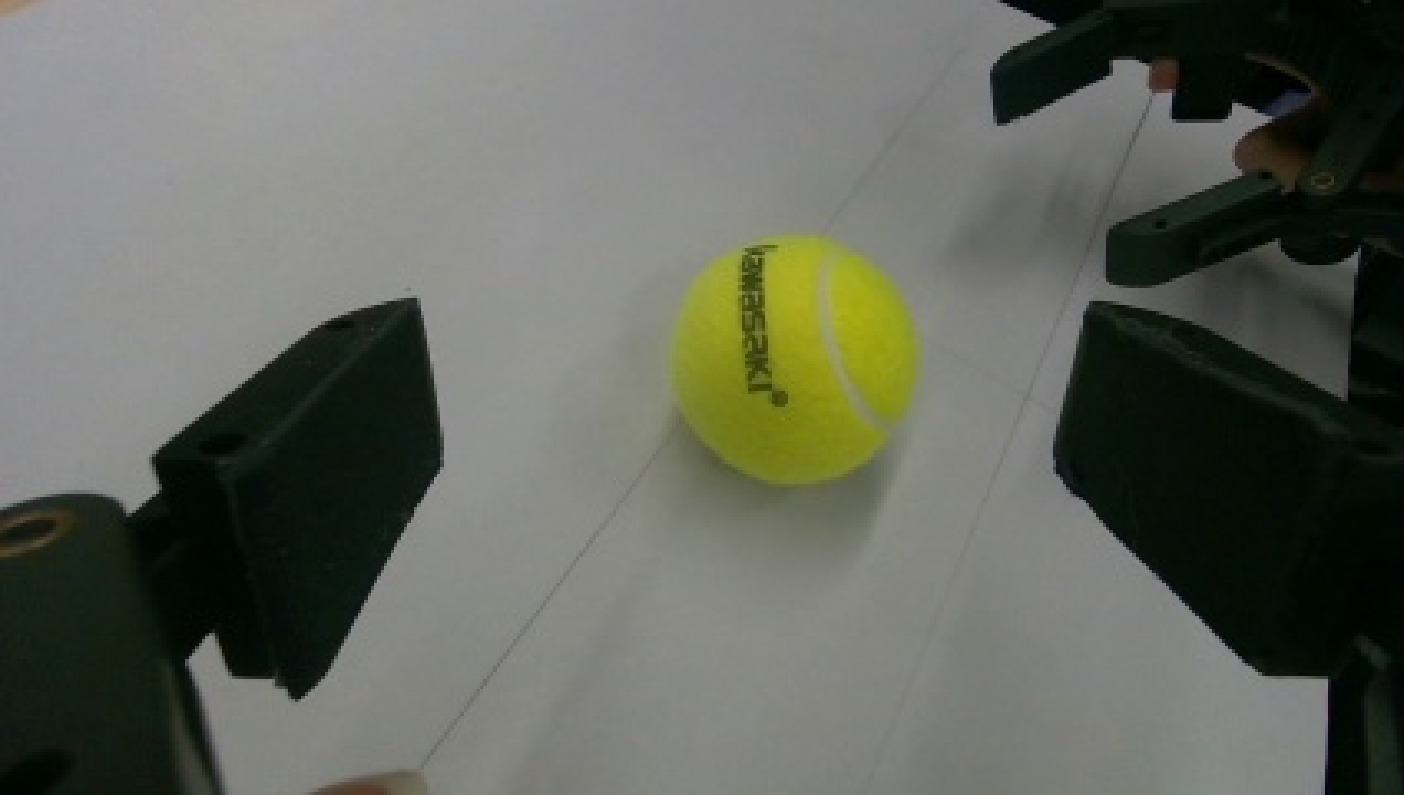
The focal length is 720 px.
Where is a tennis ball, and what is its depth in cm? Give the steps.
Pixel: (796, 349)
Edges: (673, 359), (918, 359)
Size in the image = 918 - 673 = 245 px
Real size ≈ 6.1 cm
Depth = focal length * real size / size in the image = 720 * 6.1 / 245 = 17.9 cm
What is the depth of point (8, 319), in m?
0.200
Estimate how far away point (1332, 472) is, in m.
0.062
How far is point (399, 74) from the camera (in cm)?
28.2
